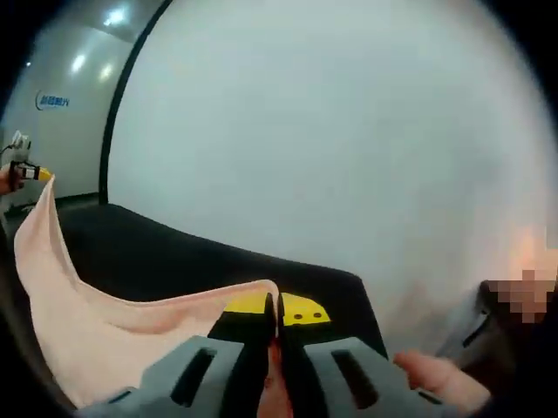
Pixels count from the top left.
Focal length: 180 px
what depth is the spot at column 379, row 282 at
Use a full sentence. The spot at column 379, row 282 appears at a camera distance of 0.468 metres.
Check whether the spot at column 216, row 192 lies at a greater depth than the spot at column 382, row 217. yep
So how far away from us is the spot at column 197, row 88 in this picture? Use a full sentence. Seen from the camera, the spot at column 197, row 88 lies at a depth of 0.508 metres.
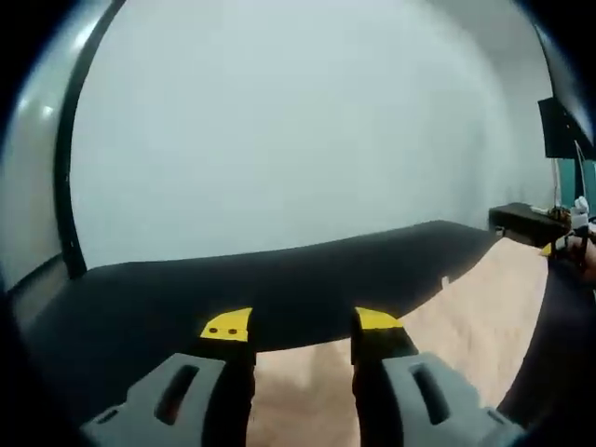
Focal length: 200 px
what depth is the spot at column 275, row 372 at
Use a full sentence. The spot at column 275, row 372 appears at a camera distance of 0.134 metres.
Check whether the spot at column 322, row 183 lies at a greater depth than the spot at column 319, row 286. yep
So how far away from us is the spot at column 314, row 60 in this picture? Use a full sentence. Seen from the camera, the spot at column 314, row 60 lies at a depth of 0.390 metres.
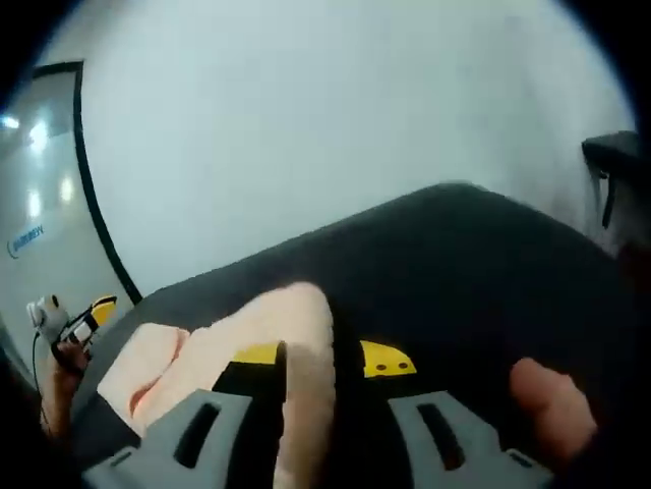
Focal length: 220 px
what depth is the spot at column 397, row 128 at
Use a full sentence. The spot at column 397, row 128 appears at a camera distance of 0.386 metres.
Check whether the spot at column 156, row 300 lies at a greater depth than the spot at column 449, row 277. yep
So how far away from us is the spot at column 414, row 239 in this picture? Use a full sentence. Seen from the camera, the spot at column 414, row 239 lies at a depth of 0.251 metres.
